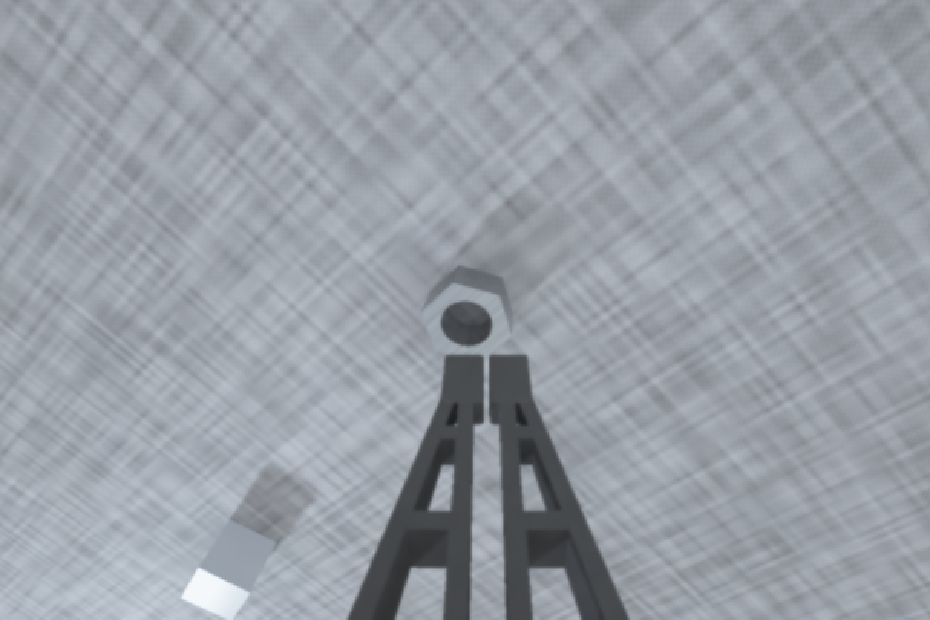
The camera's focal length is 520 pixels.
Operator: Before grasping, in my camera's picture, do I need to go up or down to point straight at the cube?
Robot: Down, as the camera sees it.
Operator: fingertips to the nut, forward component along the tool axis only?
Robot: Close to 1.9 inches.
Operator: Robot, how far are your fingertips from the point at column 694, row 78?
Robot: The gap is 3.8 inches.
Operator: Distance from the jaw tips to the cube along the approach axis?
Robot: Approx. 1.4 inches.
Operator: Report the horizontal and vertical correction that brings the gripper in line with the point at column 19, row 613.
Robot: Approximately 9.8 inches left and 8.8 inches down.
